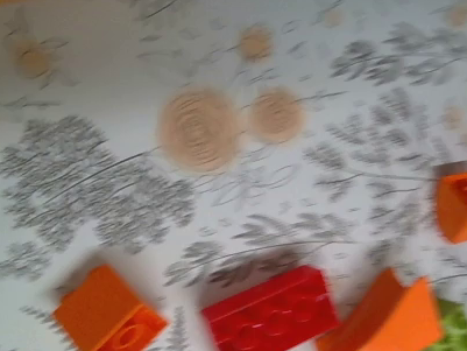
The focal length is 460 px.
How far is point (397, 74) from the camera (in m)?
0.267
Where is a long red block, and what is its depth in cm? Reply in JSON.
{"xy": [285, 310], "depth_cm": 22.3}
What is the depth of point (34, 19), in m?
0.194
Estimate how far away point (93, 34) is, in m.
0.203
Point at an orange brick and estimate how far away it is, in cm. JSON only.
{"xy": [110, 324], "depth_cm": 18.5}
